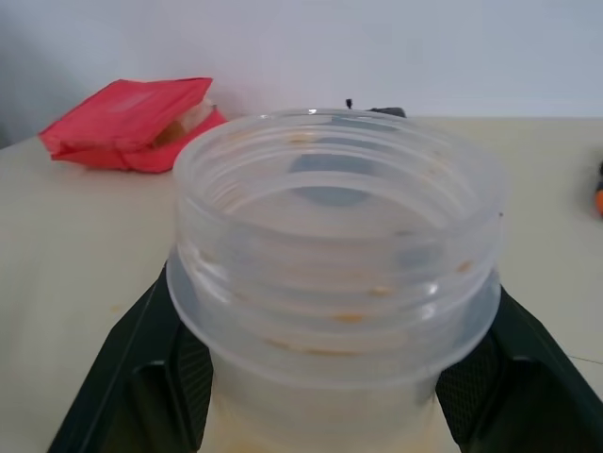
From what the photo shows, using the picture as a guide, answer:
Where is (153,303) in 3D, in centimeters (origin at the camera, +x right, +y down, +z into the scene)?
(-2.6, 1.4, 6.8)

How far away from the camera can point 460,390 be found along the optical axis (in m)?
0.070

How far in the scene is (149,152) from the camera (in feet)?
1.662

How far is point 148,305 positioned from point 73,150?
1.900ft

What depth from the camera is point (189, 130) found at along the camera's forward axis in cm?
56.2

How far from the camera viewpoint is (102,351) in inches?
2.38

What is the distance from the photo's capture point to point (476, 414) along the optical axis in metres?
0.066

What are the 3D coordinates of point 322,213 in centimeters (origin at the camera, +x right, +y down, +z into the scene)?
(0.6, -0.3, 9.1)

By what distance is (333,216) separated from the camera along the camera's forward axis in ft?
0.297

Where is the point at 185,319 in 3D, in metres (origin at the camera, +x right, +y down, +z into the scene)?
(-0.019, 0.016, 0.065)

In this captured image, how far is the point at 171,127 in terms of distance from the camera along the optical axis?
1.733ft

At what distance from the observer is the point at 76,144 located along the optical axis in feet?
1.742

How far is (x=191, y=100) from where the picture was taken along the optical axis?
0.564 meters
